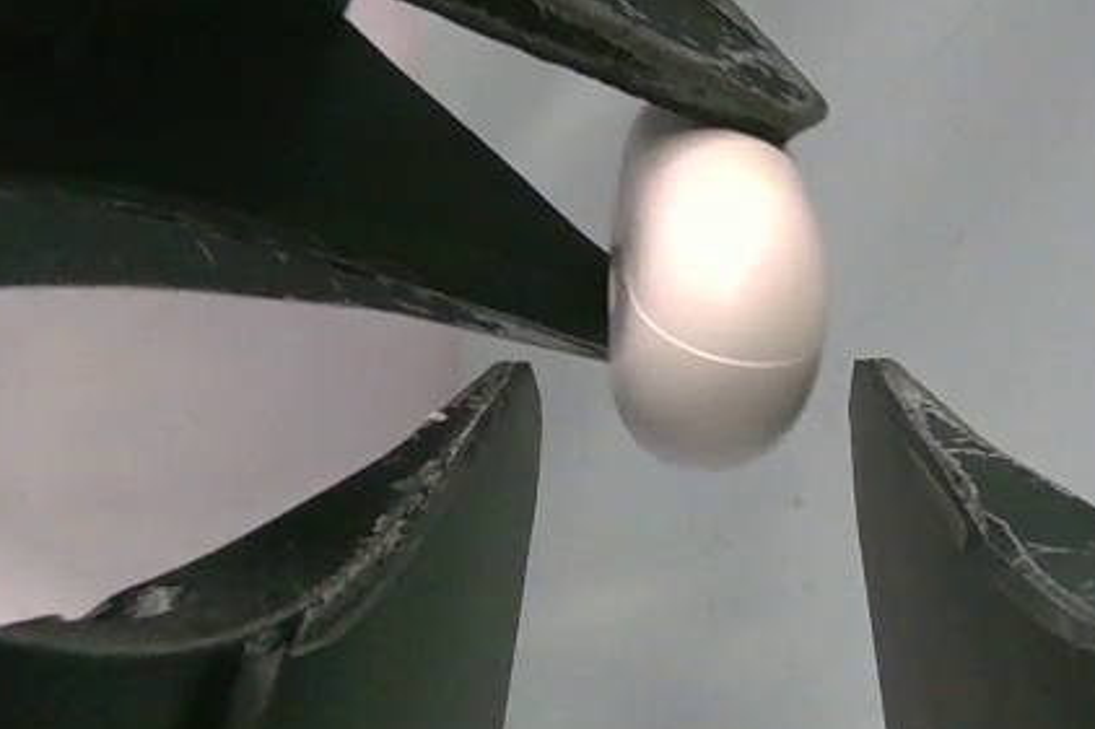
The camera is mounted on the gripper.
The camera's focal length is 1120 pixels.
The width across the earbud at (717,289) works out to 2.6 centimetres.
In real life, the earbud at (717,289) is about 4.0 centimetres long.
